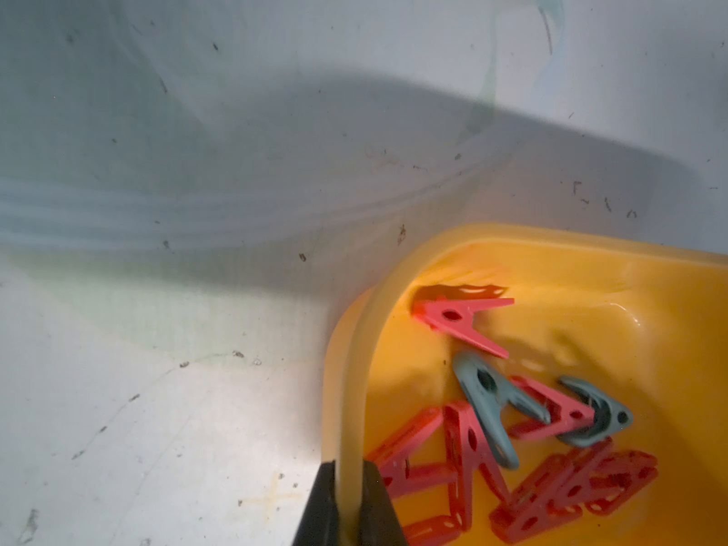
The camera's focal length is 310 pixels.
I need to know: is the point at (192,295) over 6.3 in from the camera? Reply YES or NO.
NO.

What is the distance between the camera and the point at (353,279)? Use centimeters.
14.1 cm.

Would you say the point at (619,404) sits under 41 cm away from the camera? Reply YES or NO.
YES.

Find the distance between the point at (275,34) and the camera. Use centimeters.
10.9 cm.

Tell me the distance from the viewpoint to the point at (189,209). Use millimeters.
110 mm.

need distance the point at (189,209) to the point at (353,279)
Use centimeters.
7.1 cm.

